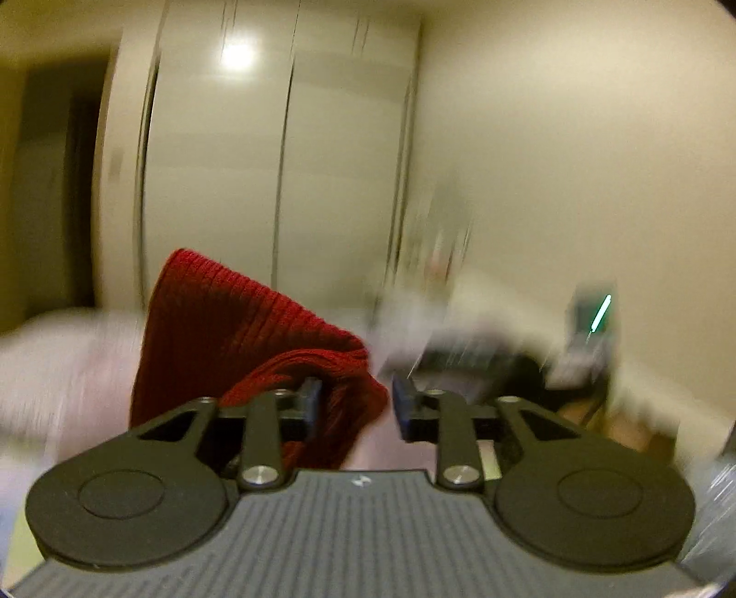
**Question:** How far does the camera sit from the white wardrobe at (276, 160)?
**Answer:** 1.98m

**Question:** Please tell me whether the point at (511, 282) or the point at (465, 135) is farther from the camera.
**Answer:** the point at (465, 135)

**Question:** Checking: how far is the point at (365, 210) from my camera right now?
**Answer:** 2.27m

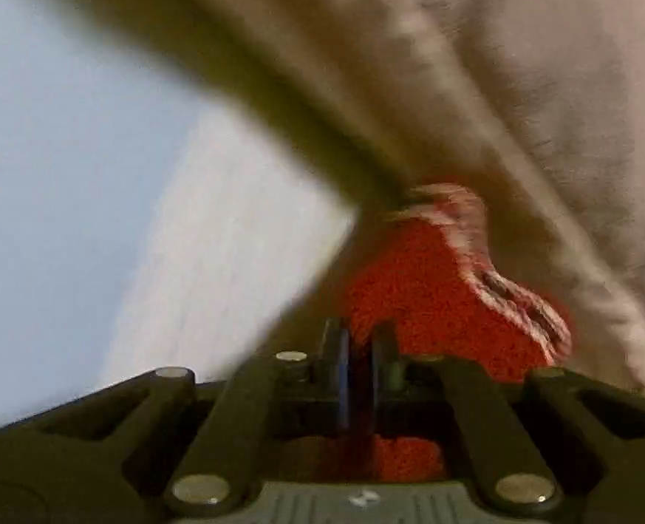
**Question:** How far does the camera sit from the point at (86, 369)?
**Answer:** 0.13m

**Question:** Please tell me whether the point at (295, 378) or the point at (83, 247) is farther from the camera.
**Answer:** the point at (83, 247)

**Question:** Checking: how far is the point at (67, 86) from my camera right now?
**Answer:** 0.14m

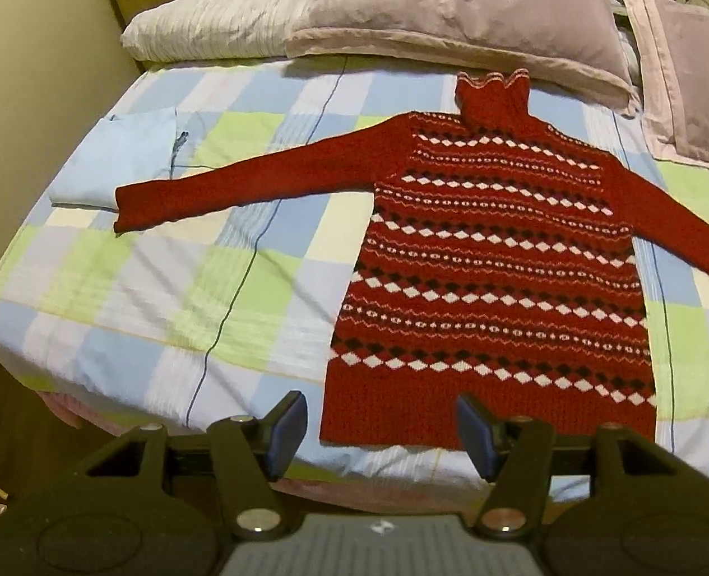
**Question:** How far does the camera sit from the red turtleneck sweater at (490, 255)?
**Answer:** 0.52m

**Question:** Please tell me whether the point at (361, 473) or the folded light blue cloth at (115, 159) is farther from the camera.
**Answer:** the folded light blue cloth at (115, 159)

**Question:** Checking: how far is the point at (321, 193) from my camera right now?
**Answer:** 0.62m

